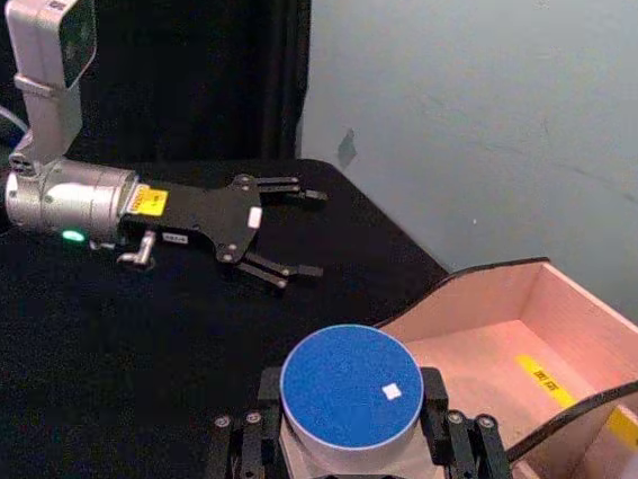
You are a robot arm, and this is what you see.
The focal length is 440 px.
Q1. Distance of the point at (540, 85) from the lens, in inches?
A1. 16.2 inches from the camera.

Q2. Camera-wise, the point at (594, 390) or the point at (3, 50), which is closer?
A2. I'd say the point at (594, 390).

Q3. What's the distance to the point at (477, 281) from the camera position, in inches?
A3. Its depth is about 12.0 inches.

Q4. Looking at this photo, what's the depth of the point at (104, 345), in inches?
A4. The camera is 15.5 inches from the point at (104, 345).

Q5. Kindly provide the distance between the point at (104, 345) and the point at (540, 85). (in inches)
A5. It's about 18.3 inches.

